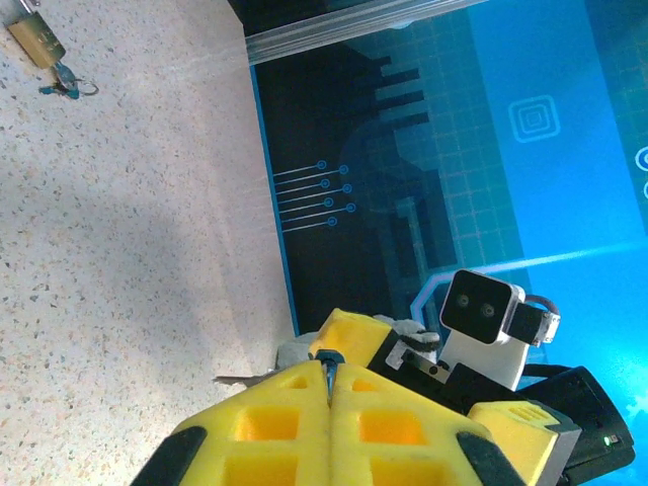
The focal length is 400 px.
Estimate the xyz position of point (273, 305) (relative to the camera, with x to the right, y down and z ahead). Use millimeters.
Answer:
(-74, 93, 586)

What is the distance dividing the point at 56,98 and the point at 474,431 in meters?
0.28

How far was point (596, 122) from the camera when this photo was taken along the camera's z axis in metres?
0.67

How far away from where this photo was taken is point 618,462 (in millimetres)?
271

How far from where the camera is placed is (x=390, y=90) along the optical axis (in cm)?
73.3

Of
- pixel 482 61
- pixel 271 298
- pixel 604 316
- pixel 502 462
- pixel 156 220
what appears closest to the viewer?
pixel 502 462

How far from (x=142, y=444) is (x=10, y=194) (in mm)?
171

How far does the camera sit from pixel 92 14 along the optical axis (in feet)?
0.95

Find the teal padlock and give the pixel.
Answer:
(330, 360)

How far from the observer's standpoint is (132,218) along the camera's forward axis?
292mm

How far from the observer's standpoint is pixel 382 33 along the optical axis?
29.14 inches

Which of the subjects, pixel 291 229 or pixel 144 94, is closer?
pixel 144 94

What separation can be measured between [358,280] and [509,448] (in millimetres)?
564

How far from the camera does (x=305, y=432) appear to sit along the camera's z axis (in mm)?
64

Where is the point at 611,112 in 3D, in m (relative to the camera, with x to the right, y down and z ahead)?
(0.489, -0.220, 0.663)

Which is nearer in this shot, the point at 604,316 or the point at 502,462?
the point at 502,462

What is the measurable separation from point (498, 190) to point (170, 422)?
62.1 centimetres

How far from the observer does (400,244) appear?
0.71 m
